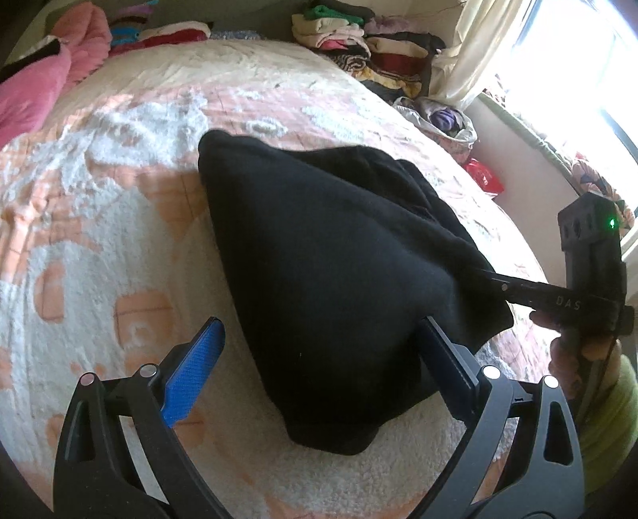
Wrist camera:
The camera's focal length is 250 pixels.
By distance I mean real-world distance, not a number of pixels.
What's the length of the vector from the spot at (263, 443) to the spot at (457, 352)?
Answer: It comes to 0.110 m.
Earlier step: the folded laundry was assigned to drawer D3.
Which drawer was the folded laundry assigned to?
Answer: It was assigned to drawer D3.
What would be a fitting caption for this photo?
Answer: A gripper reaches toward folded black fabric on a bed.
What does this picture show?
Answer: A folded black cloth item lies on a patterned bed cover between gripper jaws, with a hand holding a black device at the right and stacks of folded clothes near a bright window.
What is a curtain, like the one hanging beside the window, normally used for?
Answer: It is used to block light and give privacy.
